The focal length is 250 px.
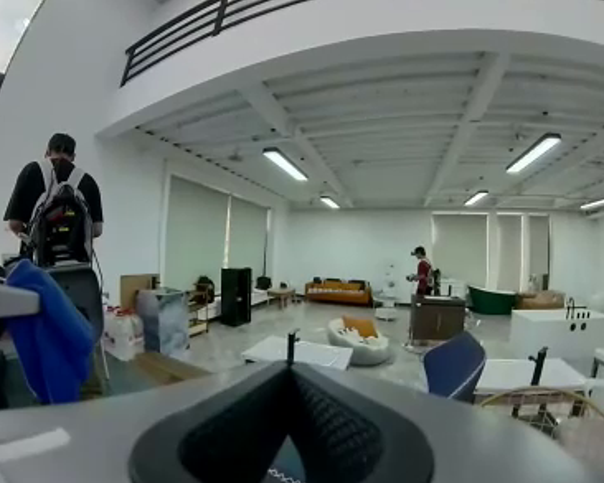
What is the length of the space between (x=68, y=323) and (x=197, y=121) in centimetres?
305.3

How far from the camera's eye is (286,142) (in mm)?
3303

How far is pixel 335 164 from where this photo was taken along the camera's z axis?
4.062m

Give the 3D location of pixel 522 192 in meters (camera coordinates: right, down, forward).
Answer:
(4.500, -1.012, 4.123)

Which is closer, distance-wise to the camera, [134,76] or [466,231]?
[134,76]

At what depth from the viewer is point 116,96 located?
2113 millimetres

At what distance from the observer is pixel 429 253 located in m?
5.218

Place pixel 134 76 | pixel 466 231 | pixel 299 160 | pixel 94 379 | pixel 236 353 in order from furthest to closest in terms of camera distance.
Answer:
pixel 466 231 > pixel 299 160 > pixel 236 353 > pixel 134 76 > pixel 94 379

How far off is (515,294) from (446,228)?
2.225 meters

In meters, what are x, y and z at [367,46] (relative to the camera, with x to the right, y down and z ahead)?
(0.404, -1.180, 1.270)

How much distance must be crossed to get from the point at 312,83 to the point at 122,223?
273.4 centimetres

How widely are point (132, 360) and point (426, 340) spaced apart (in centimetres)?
390.3

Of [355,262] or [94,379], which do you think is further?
[355,262]

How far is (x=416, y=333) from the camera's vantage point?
3509 millimetres

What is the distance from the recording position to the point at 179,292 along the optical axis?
9.820 feet

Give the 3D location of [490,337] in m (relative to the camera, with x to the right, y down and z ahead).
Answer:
(3.261, 1.634, 3.573)

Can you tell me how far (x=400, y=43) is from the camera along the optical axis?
120.4 centimetres

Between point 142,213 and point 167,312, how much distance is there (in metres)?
1.376

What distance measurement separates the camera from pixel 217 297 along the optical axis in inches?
181.78

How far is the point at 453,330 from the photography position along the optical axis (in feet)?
10.950

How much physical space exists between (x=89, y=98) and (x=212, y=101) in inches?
60.54

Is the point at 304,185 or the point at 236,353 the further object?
the point at 304,185

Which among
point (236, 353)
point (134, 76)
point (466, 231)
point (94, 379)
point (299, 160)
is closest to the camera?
point (94, 379)
